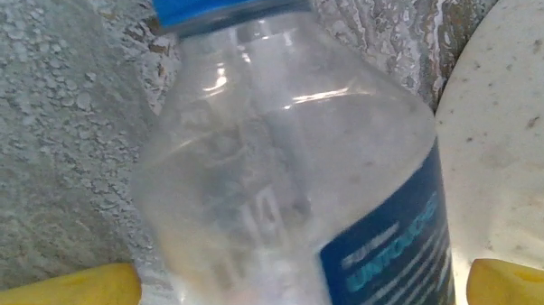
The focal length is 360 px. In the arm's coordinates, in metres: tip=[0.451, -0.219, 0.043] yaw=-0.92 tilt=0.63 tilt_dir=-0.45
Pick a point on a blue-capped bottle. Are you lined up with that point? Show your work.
Blue-capped bottle: pixel (314, 257)
Spot straight below the gripper: (298, 280)
Error right in the picture ≈ -0.015 m (as if seen from straight overhead; perspective puts the point's pixel right of the landing spot)
Error up in the picture ≈ 0.023 m
Picture right, in the arm's axes = (cos(yaw), sin(yaw)) = (cos(-0.92), sin(-0.92)) = (0.606, -0.796)
Picture up, in the arm's axes = (-sin(yaw), cos(yaw)) = (0.796, 0.606)
Move = error right × picture right + error up × picture up = -0.015 × (0.606, -0.796) + 0.023 × (0.796, 0.606) = (0.009, 0.026) m
Target = tip + move = (0.451, -0.219) + (0.009, 0.026) = (0.460, -0.193) m
Length of the move = √(0.009² + 0.026²) = 0.028 m
Lined up (within 0.02 m)? 0.028 ≥ 0.02, so no
